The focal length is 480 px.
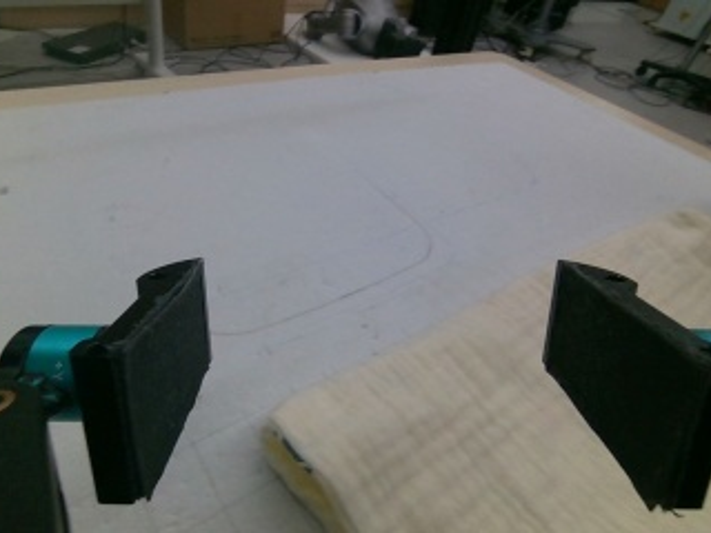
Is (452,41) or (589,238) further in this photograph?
(452,41)

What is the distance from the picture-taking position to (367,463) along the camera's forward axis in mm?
163

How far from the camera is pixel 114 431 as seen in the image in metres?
0.064

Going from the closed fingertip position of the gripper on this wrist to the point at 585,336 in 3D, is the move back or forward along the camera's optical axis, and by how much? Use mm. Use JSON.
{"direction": "back", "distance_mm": 22}

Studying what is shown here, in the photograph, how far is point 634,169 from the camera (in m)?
0.395

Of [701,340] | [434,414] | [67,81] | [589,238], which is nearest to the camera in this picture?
[701,340]

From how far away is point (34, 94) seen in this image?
1.045ft

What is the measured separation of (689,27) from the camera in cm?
406.8

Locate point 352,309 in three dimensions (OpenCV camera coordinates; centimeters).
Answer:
(-0.2, 1.9, 21.7)

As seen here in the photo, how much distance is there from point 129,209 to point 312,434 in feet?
0.498

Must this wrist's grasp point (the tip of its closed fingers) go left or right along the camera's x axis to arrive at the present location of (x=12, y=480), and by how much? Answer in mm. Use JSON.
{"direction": "left", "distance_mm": 40}

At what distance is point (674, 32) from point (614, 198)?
16.228 feet

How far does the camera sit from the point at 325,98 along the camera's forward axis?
15.35 inches

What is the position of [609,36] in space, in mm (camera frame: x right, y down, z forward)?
(2052, -1861, 3979)

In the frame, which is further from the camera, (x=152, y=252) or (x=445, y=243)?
(x=445, y=243)

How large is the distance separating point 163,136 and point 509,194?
0.228 metres

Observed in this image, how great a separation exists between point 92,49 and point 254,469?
219.9 cm

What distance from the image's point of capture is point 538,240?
0.290 metres

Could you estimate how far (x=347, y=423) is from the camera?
0.566ft

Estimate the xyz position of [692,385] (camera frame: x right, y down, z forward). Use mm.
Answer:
(44, 16, 66)

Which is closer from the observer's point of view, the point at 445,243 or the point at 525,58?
the point at 445,243

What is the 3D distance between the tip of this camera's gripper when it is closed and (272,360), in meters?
0.088

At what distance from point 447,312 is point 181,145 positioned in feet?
0.629

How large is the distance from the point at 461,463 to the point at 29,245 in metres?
0.203

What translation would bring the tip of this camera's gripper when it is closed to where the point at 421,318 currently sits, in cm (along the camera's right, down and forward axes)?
(2.6, 1.6, 10.8)

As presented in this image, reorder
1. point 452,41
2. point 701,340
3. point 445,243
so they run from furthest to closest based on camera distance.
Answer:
1. point 452,41
2. point 445,243
3. point 701,340

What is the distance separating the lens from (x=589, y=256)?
0.285 m
